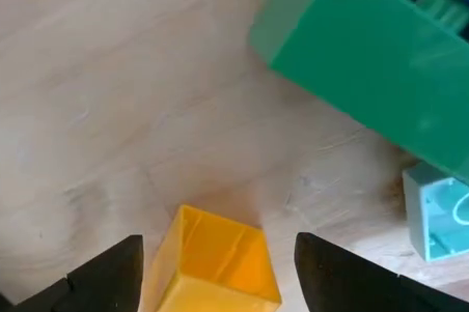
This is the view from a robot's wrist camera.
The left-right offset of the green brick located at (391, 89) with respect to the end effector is 2.3cm right.
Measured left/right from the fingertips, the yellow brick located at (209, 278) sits 0.4cm left.
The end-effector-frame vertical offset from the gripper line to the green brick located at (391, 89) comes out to 5.2cm up.
